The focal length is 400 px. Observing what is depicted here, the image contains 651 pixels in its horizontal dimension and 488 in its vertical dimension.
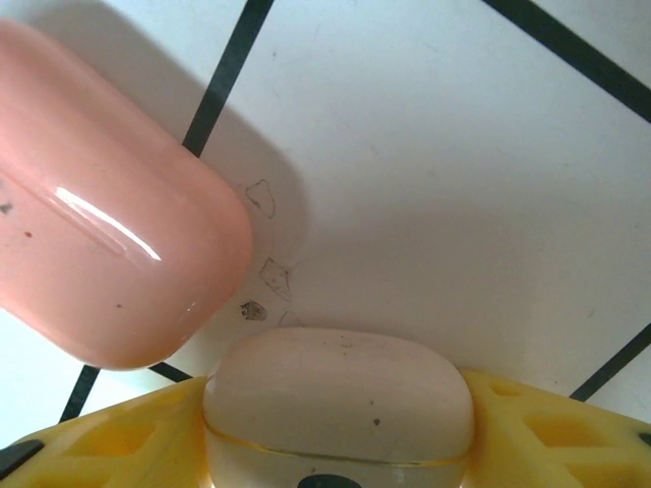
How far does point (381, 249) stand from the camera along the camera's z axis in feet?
0.266

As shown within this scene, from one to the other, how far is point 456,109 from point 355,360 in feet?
0.158

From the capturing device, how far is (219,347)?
0.092 meters

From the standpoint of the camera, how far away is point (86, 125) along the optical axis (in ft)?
0.192

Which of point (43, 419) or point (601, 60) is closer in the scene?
point (601, 60)

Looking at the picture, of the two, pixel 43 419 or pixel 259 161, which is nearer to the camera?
pixel 259 161

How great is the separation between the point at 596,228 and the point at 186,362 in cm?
9.2

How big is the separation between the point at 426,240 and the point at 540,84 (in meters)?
0.033

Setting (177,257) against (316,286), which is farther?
(316,286)

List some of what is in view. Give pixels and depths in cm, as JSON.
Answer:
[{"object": "cream charging case", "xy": [341, 376], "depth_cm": 7.1}]

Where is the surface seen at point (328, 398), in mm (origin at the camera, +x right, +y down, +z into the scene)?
(0, 26, 70)

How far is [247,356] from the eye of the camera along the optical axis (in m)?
0.075

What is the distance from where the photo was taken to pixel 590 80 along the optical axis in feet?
0.220

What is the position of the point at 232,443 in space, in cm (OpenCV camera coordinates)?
(-1.7, 3.5, 7.2)

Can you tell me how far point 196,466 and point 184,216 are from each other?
0.167 ft

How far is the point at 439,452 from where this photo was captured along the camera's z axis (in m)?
0.070

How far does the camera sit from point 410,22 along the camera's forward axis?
0.216 ft

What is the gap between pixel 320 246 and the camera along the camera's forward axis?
82 millimetres
